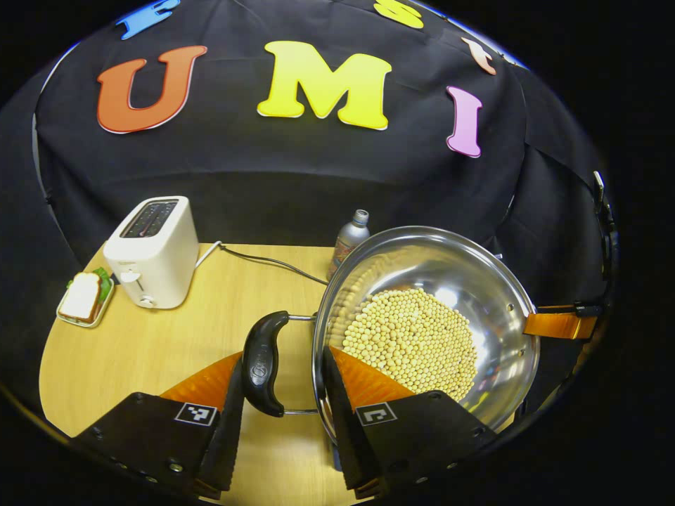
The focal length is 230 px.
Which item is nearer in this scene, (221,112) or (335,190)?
(221,112)

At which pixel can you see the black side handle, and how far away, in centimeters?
(265,362), 10.7 centimeters

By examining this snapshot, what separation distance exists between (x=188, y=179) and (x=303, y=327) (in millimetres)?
494

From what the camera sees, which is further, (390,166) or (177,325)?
(390,166)

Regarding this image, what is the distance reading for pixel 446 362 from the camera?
18.5 centimetres

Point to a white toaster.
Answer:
(154,253)

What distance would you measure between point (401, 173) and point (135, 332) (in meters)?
0.806

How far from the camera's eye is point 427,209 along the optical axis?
765mm

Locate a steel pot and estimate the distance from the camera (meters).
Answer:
(481, 281), 0.232 meters

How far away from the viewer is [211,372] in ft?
0.305

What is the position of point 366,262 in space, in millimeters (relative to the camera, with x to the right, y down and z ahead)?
(25, 9, 192)

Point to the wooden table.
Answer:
[160, 351]

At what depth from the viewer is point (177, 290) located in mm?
309

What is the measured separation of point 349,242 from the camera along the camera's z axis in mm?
400

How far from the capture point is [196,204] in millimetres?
506

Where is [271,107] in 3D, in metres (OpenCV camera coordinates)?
(-0.140, -0.411, 0.427)

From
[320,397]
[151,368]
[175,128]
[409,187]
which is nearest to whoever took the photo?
[320,397]

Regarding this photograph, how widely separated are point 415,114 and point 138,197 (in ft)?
2.778

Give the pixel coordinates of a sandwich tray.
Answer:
(85,299)

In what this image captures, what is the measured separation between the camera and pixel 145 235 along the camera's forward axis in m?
0.253

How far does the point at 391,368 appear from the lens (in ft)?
0.565

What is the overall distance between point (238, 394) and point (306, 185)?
57.8cm
